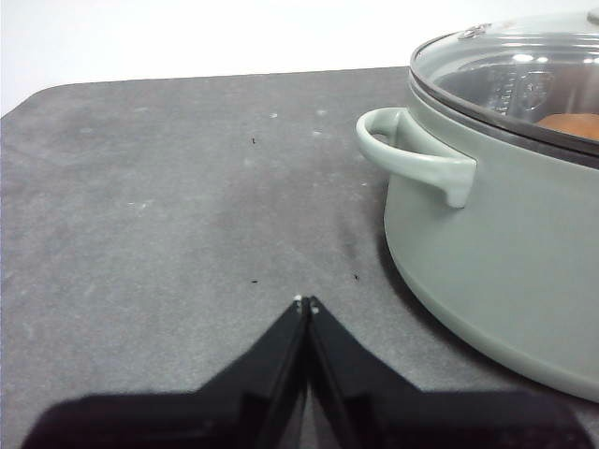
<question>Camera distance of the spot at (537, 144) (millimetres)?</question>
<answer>166 millimetres.</answer>
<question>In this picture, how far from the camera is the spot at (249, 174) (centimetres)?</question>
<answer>43.8 centimetres.</answer>
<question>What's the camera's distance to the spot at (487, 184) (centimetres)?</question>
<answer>18.9 centimetres.</answer>
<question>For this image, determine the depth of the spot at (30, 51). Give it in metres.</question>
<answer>0.679 metres.</answer>
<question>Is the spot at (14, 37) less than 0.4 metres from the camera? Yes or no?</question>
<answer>No.</answer>
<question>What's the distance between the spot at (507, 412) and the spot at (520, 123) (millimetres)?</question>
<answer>146 millimetres.</answer>
